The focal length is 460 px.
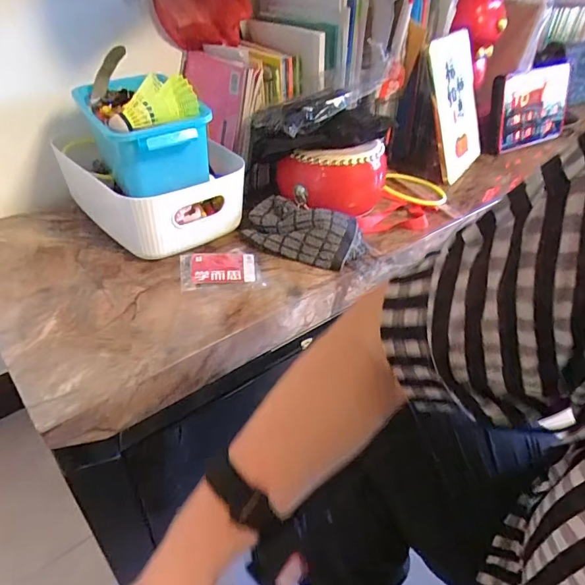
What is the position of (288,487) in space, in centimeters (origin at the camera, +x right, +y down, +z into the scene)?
(-0.3, 14.1, 33.4)

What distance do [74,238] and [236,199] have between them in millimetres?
253

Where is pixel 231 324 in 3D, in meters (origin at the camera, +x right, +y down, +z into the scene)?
(-0.074, 0.039, 0.565)

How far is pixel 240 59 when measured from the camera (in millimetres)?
732

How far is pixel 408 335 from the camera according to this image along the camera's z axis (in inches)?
12.29

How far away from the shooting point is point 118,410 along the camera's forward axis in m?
0.488

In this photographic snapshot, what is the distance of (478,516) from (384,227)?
453mm

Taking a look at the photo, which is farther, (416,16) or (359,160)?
(416,16)

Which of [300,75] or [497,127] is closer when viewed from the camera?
[300,75]

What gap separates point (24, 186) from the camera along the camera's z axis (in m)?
0.786

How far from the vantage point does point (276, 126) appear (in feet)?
2.204

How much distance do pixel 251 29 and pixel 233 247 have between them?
1.328 feet

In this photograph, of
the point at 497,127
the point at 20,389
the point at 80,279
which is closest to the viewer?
the point at 20,389

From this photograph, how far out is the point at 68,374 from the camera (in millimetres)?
489

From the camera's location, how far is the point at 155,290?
60.7 centimetres

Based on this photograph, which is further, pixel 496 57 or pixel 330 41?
pixel 496 57

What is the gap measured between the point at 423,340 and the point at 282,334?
0.332 m

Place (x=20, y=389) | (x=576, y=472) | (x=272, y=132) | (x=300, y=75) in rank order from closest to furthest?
(x=576, y=472) < (x=20, y=389) < (x=272, y=132) < (x=300, y=75)

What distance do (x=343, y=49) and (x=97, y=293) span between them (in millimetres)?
533

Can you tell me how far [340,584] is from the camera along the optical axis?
0.528 meters

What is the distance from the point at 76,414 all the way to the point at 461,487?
387 millimetres

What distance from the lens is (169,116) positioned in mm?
597

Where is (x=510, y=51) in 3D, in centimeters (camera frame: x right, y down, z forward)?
(49.2, -54.3, 104.3)
